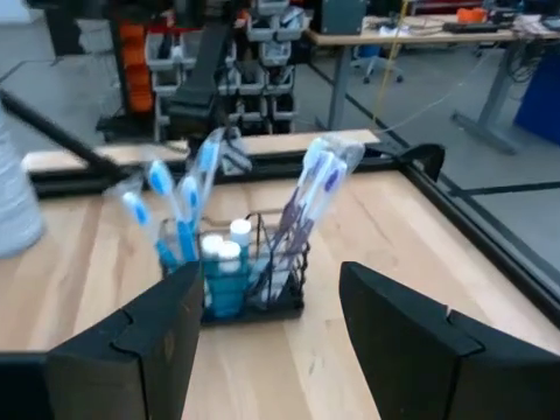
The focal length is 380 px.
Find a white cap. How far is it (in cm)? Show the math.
Pixel: (230, 249)
Edge pixels: (229, 242), (229, 272)
Apparent size = 272 − 242 = 30 px
True size ≈ 3.1 cm
Depth = focal length × true size ÷ apparent size = 380 × 3.1 ÷ 30 = 39.3 cm
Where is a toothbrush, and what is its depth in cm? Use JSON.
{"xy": [160, 179], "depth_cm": 32.9}
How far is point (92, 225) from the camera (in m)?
0.570
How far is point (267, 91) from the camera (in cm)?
217.7
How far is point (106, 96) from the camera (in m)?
3.071
